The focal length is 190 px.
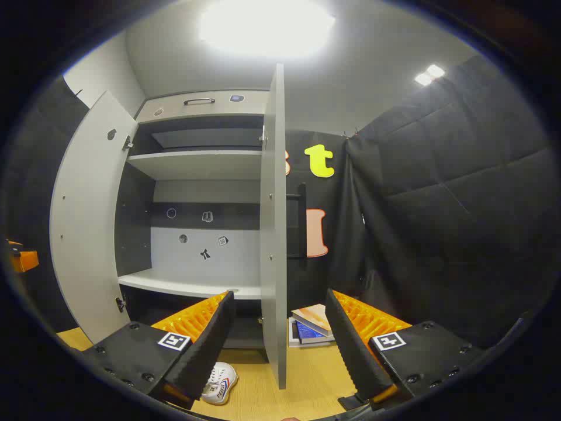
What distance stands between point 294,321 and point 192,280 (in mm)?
537

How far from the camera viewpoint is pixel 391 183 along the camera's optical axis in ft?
2.722

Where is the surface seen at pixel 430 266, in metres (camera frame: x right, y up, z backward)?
(0.611, -0.256, -0.546)

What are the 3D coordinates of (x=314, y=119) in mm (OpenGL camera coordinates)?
(275, 839, -1339)

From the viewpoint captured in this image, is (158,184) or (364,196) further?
(364,196)

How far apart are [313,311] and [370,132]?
1.238m

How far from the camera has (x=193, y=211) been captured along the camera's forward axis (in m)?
0.733

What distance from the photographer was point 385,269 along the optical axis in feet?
2.718

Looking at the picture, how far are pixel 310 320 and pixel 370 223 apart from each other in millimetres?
681

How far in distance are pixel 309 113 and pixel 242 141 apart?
888mm

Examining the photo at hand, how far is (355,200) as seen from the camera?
115.4 centimetres

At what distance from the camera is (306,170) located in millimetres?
1199

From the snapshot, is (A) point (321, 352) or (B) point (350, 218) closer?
(A) point (321, 352)

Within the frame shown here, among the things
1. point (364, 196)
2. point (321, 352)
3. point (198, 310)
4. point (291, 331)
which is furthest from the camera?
point (364, 196)

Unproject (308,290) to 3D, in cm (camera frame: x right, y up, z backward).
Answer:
(17.3, -55.2, -104.0)

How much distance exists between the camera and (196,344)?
6.3cm

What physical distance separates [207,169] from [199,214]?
0.732 ft

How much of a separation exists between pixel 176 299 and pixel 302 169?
3.626ft

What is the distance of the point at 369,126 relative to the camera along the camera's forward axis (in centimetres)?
102.4

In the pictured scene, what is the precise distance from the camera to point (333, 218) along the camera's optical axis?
1153mm

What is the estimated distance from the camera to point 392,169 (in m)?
0.820

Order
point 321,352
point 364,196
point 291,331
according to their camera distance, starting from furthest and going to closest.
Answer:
point 364,196 > point 291,331 > point 321,352
